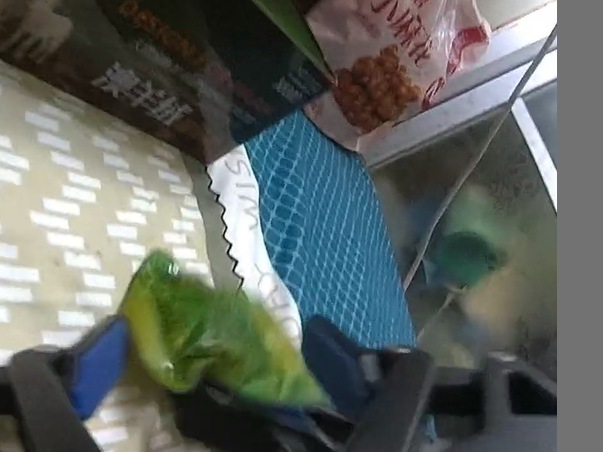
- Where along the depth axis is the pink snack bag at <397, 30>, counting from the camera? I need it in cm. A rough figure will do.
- 39 centimetres
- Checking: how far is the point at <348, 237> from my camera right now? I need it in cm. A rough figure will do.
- 39 centimetres
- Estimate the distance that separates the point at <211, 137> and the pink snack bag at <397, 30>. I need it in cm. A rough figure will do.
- 25 centimetres
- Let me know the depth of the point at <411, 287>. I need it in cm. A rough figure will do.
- 66 centimetres
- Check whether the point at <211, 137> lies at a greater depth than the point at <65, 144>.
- yes
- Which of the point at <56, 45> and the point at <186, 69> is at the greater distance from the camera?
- the point at <186, 69>
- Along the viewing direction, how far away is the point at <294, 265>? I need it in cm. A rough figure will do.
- 27 centimetres
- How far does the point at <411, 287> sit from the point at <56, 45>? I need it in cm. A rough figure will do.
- 59 centimetres
